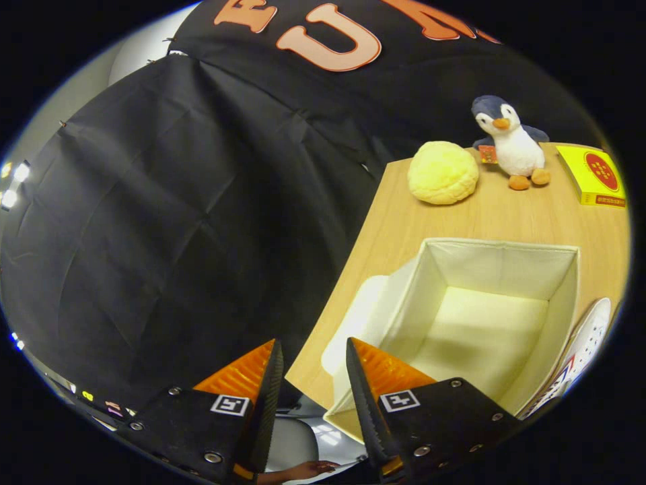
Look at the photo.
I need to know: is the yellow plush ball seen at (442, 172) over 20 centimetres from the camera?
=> Yes.
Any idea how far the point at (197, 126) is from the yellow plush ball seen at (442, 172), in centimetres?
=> About 89.1 centimetres.
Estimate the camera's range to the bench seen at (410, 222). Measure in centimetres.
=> About 52.7 centimetres.
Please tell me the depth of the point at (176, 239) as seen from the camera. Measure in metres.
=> About 0.660 metres.
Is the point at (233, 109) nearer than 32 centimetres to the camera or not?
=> No.
